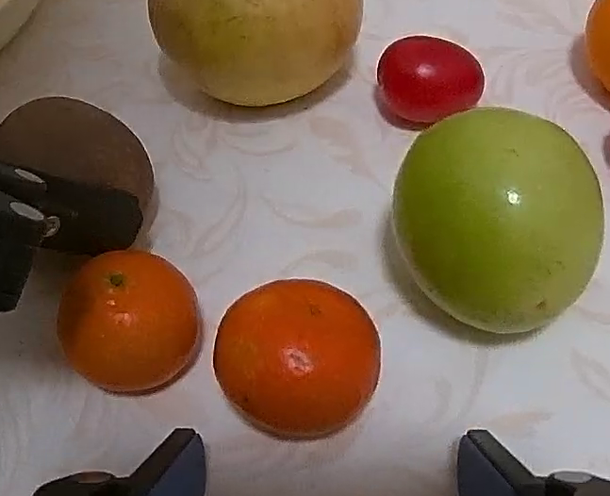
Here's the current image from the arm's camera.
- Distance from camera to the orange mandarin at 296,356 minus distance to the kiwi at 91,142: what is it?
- about -0.043 metres
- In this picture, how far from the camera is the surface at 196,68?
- about 0.220 metres
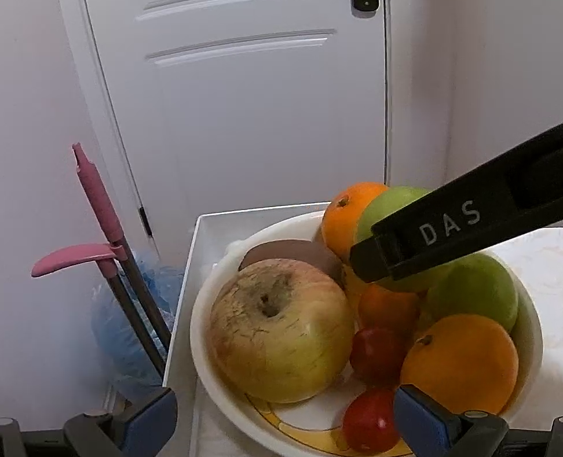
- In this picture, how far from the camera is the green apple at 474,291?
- about 0.212 metres
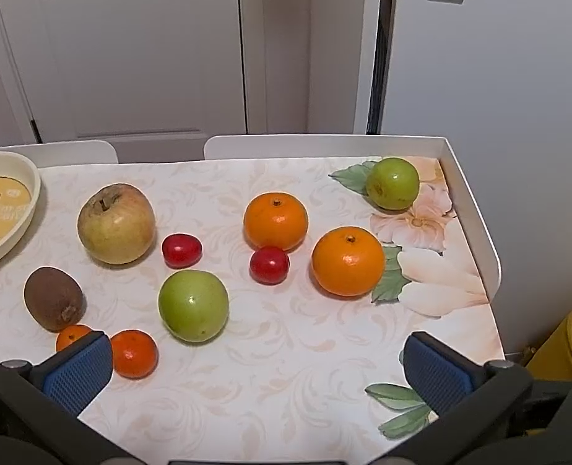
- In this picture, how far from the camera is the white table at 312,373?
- about 0.343 metres
